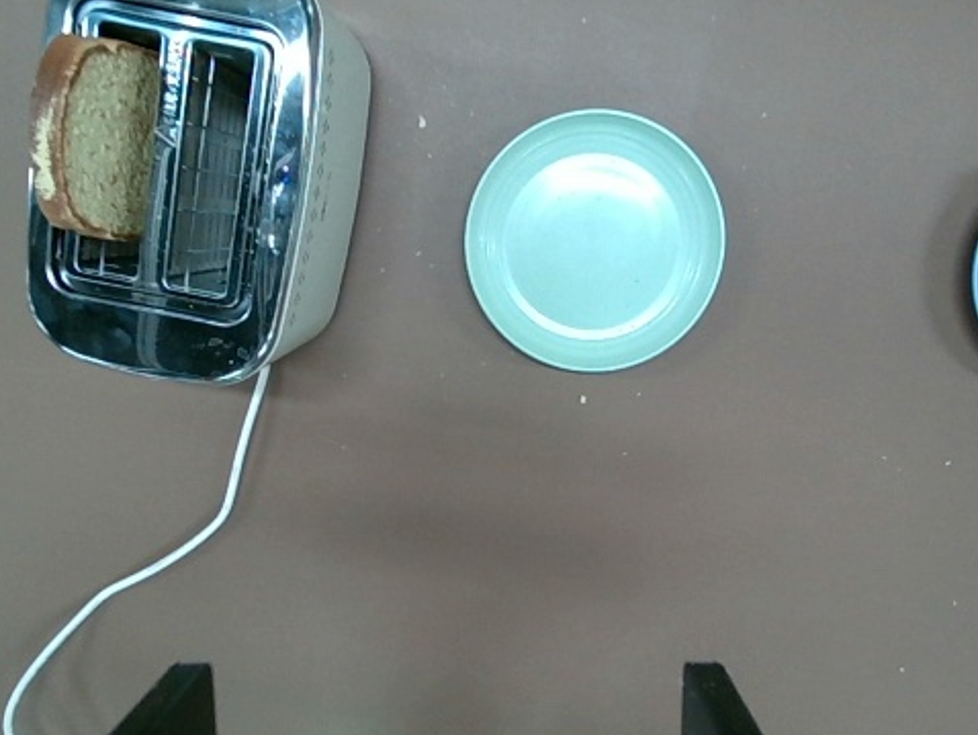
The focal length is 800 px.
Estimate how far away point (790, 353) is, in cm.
64.2
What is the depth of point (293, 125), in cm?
43.7
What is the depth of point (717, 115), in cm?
60.6
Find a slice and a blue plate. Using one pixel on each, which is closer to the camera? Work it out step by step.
Slice: pixel (97, 84), depth: about 40.9 cm
Blue plate: pixel (592, 238), depth: about 61.8 cm
Depths: 40.9 < 61.8
Closer: slice
